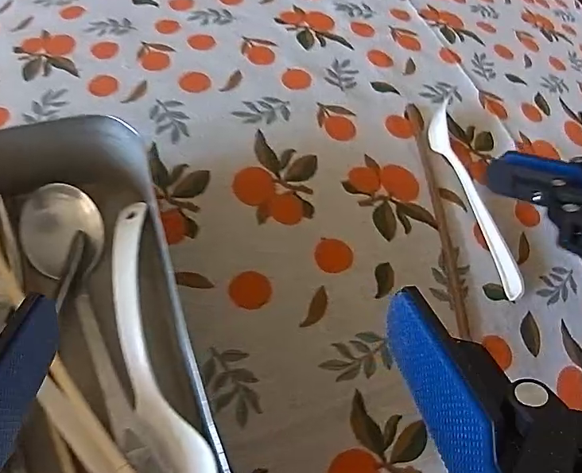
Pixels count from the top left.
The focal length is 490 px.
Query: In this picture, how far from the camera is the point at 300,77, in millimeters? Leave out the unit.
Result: 331
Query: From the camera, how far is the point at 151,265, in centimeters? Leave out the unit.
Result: 23.7
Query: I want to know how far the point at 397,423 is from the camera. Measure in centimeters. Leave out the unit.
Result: 22.1
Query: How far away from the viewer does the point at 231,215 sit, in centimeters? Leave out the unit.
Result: 26.5
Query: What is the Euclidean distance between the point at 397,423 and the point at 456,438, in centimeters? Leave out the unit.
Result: 14.6
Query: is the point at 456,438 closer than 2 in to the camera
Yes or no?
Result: No.
